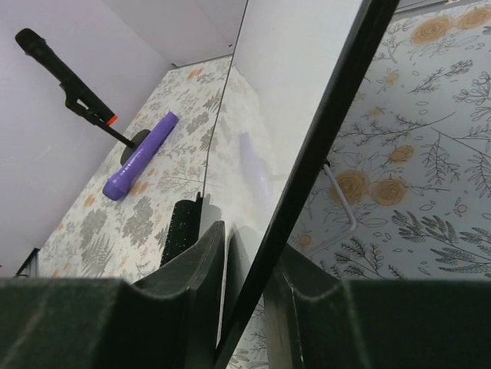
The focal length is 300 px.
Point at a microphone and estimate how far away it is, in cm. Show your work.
Pixel: (96, 113)
Endpoints: (66, 99), (83, 83)
Apparent size = √((83 − 66)² + (99 − 83)²) = 23 px
Actual size ≈ 5.2 cm
Depth = focal length × actual size / apparent size = 300 × 5.2 / 23 = 67.8 cm
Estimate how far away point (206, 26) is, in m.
0.684
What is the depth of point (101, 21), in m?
0.896
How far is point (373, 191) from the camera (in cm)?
27.1
